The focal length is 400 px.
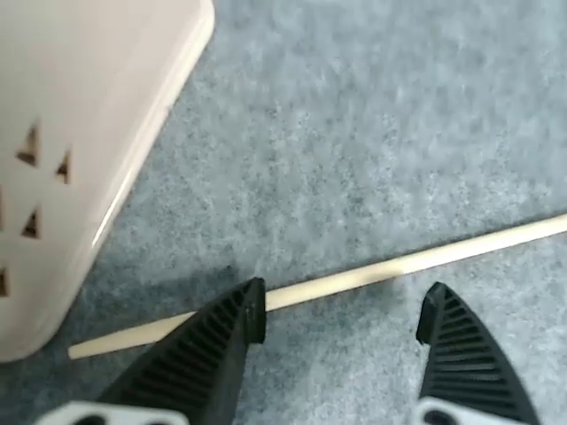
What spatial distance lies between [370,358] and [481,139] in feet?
0.28

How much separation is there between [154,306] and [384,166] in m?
0.09

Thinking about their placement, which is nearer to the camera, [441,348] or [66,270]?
[441,348]

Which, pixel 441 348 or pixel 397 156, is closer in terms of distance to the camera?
pixel 441 348

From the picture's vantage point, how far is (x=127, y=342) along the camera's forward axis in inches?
4.79

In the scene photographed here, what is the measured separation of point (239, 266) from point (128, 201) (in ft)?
0.14

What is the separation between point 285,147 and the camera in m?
0.14

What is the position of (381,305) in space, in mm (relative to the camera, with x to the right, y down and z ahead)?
(29, 30, 131)

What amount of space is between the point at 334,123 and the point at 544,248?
0.09 metres

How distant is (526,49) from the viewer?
0.15 meters

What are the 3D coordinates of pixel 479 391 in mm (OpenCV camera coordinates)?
(37, 35, 79)

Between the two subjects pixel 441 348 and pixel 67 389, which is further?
pixel 67 389

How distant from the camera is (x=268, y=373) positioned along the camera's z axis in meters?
0.12

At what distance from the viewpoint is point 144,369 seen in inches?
3.25

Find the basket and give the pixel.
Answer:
[79,134]

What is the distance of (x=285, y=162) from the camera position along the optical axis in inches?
5.35

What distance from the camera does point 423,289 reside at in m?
0.13

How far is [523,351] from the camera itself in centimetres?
13.3
